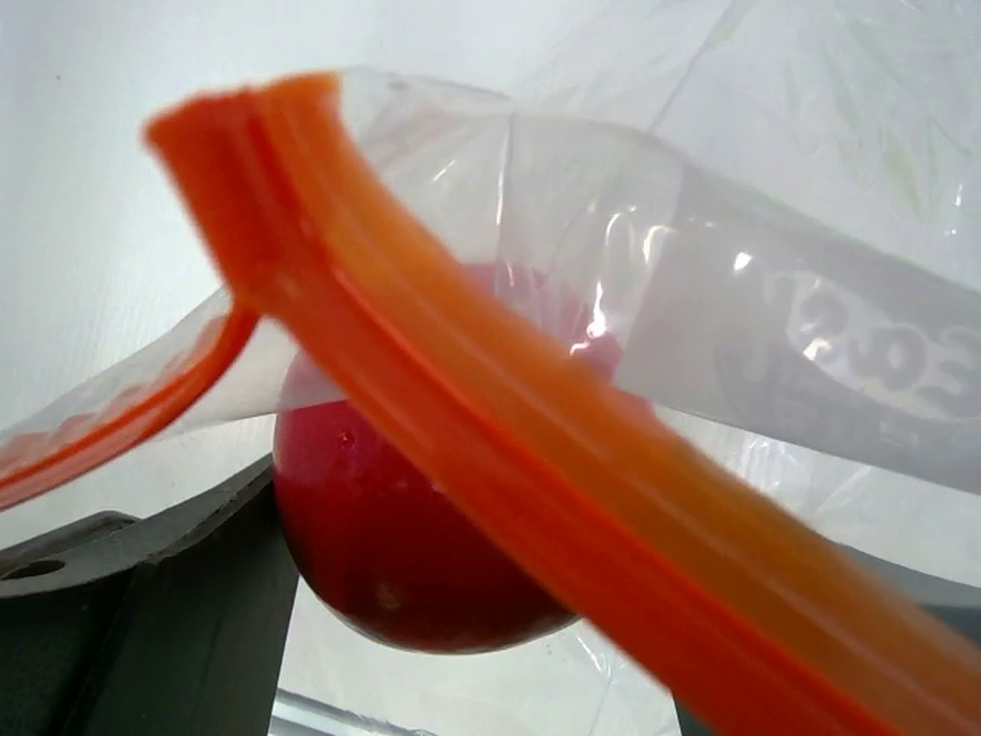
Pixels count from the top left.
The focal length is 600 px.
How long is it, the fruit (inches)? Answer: Approximately 2.1 inches.
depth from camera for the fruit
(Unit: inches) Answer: The camera is 3.8 inches from the fruit.
